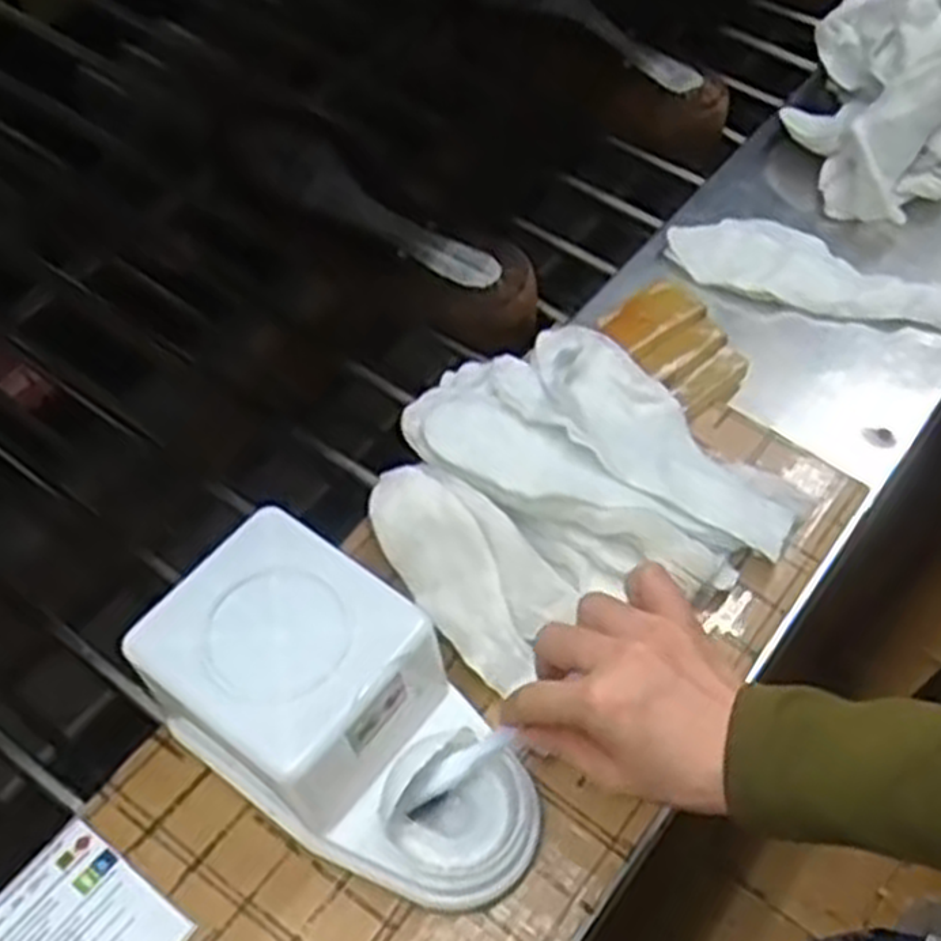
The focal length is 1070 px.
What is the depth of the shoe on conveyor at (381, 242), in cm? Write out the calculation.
Edge pixels: (221, 136), (536, 326)
Physical size ≈ 26.7 cm
Size in pixels = √((536 − 221)² + (326 − 136)²) = 368 px
Depth = focal length × physical size / size in pixels = 1070 × 26.7 / 368 = 77.6 cm
